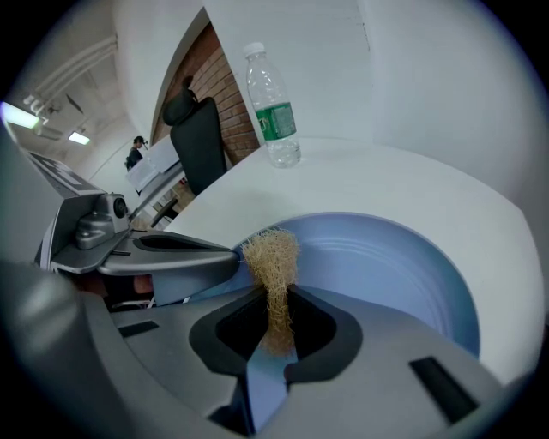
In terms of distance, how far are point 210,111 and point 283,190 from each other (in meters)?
0.500

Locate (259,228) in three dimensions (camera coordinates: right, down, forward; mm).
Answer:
(-24, 14, 176)

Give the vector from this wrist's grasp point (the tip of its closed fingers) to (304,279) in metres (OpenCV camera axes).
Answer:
(0.033, 0.006, 0.009)

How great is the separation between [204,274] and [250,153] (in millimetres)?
964

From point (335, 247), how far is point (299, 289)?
0.054 metres

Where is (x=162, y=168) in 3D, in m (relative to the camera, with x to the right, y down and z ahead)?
(-1.034, -0.455, 0.906)

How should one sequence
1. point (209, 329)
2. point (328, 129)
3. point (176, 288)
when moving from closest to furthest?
1. point (209, 329)
2. point (176, 288)
3. point (328, 129)

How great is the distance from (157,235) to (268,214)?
0.137 meters

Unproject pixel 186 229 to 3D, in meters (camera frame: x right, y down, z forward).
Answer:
(-0.179, 0.022, 0.227)

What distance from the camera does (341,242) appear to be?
0.114m

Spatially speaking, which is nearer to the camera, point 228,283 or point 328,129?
point 228,283

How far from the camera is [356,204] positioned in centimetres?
15.4

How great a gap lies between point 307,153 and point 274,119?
0.402 ft

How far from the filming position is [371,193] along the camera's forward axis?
15.7 cm

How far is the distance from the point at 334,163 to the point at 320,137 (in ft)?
0.525

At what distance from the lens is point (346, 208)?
0.507 feet

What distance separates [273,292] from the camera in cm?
8.8

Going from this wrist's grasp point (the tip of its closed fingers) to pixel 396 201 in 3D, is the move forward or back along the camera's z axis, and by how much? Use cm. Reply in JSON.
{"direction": "forward", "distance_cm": 2.8}

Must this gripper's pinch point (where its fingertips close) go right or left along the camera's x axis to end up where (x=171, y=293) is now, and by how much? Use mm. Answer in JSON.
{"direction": "left", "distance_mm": 64}

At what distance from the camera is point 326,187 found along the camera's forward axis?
7.45 inches

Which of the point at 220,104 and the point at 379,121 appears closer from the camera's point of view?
the point at 379,121

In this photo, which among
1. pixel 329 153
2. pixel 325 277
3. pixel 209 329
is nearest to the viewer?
pixel 209 329

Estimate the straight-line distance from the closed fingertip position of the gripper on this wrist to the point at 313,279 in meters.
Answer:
0.043

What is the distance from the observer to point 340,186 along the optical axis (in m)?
0.182

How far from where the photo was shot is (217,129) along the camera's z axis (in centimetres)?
43.2

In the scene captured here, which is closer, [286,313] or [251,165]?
[286,313]

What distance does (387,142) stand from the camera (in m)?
0.223
